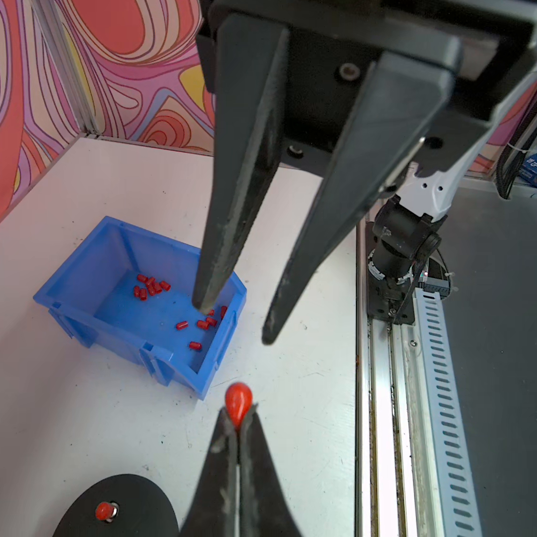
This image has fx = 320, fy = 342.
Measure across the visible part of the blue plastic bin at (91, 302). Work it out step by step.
Actual span ~ 25.1 cm
Opposite edges: (66, 260), (230, 341)
Span in the image = sqrt((230 - 66)**2 + (341 - 260)**2) = 183 px
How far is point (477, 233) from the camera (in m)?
0.62
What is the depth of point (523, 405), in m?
0.43
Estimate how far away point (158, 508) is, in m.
0.30
